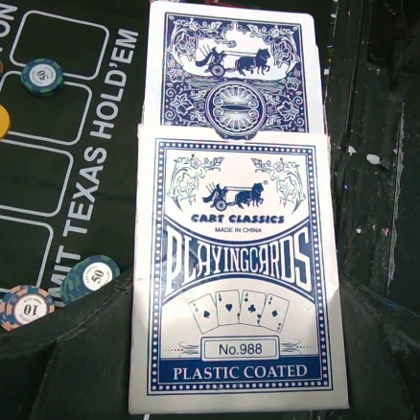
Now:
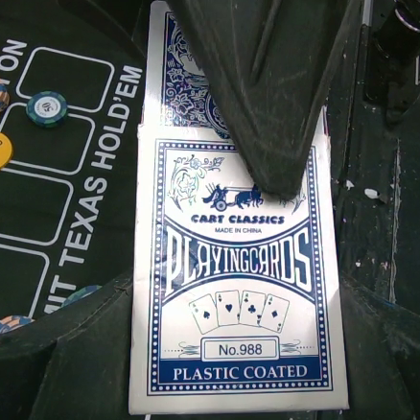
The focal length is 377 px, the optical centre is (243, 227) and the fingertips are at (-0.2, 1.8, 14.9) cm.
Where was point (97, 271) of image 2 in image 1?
[100, 241]
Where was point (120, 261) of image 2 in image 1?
[122, 231]
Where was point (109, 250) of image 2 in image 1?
[112, 220]
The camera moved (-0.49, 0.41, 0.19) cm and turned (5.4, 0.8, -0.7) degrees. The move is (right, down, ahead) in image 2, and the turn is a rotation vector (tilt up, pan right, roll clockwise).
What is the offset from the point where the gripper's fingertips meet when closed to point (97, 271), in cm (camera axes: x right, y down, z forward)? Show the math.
In image 1: (100, 241)
Lens distortion: small
With the camera's turn undone = (100, 241) rotated by (-5.4, -0.8, 0.7) degrees = (92, 275)
Parallax in x = 92 - 97 = -5 px, too small to triangulate
Depth ≈ 36.8 cm
Right of the camera = (x - centre x) · depth / focal length = (97 - 243) · 36.8 / 377 = -14.3 cm
Down from the camera = (y - centre y) · depth / focal length = (271 - 227) · 36.8 / 377 = 4.3 cm
Offset = (right, down, depth) - fingertips = (-14.3, 4.3, 36.8) - (-0.2, 1.8, 14.9) = (-14.1, 2.5, 21.9) cm
Between the fingers? no
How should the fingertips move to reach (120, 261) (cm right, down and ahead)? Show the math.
In image 1: (122, 231)
Lens distortion: small
With the camera's turn undone = (122, 231) rotated by (-5.4, -0.8, 0.7) degrees = (115, 265)
Parallax in x = 115 - 120 = -5 px, too small to triangulate
Depth ≈ 37.5 cm
Right of the camera = (x - centre x) · depth / focal length = (120 - 243) · 37.5 / 377 = -12.2 cm
Down from the camera = (y - centre y) · depth / focal length = (261 - 227) · 37.5 / 377 = 3.4 cm
Offset = (right, down, depth) - fingertips = (-12.2, 3.4, 37.5) - (-0.2, 1.8, 14.9) = (-12.0, 1.6, 22.6) cm
Between the fingers? no
